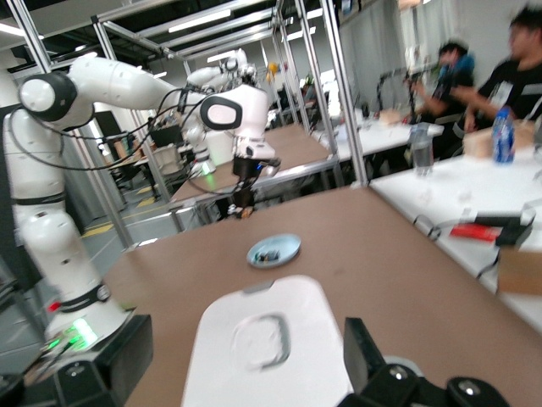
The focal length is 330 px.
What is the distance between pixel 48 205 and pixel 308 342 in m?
0.72

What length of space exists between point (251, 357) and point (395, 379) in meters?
0.45

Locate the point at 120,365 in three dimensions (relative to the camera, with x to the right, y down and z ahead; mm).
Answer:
(-55, 58, 117)

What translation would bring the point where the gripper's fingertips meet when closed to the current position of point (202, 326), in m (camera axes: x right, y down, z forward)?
(-0.120, 0.168, 0.446)

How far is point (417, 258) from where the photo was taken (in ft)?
2.89

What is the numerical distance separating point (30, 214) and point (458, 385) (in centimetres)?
94.5

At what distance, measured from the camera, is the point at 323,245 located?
42.87 inches

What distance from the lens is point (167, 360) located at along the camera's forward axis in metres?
0.77

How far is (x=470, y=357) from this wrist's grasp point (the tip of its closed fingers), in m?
0.58

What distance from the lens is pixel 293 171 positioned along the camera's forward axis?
7.059 ft

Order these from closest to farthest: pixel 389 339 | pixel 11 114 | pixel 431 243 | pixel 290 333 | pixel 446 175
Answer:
pixel 290 333, pixel 389 339, pixel 11 114, pixel 431 243, pixel 446 175

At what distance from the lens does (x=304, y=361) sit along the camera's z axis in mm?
467

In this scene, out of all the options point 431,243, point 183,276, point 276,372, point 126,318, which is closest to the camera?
point 276,372

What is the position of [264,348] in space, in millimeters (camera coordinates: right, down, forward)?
(-13, 225, 512)

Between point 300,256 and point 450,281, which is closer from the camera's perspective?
point 450,281

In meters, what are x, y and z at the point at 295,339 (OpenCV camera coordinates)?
(0.034, 0.211, 0.511)

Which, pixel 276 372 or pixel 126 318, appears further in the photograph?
pixel 126 318

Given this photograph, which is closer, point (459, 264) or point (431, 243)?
point (459, 264)

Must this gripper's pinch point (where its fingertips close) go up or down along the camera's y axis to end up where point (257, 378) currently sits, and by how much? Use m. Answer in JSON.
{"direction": "down", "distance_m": 0.186}

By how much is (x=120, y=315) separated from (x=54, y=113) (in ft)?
1.93

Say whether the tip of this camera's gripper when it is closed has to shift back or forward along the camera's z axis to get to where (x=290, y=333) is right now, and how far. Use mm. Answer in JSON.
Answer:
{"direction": "forward", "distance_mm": 362}

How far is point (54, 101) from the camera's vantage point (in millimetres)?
711

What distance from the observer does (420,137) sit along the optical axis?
1.39m

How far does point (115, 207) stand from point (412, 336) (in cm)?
139.8

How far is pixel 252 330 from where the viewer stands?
56.0cm

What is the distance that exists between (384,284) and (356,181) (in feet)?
2.63

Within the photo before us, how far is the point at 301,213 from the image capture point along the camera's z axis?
140.6cm
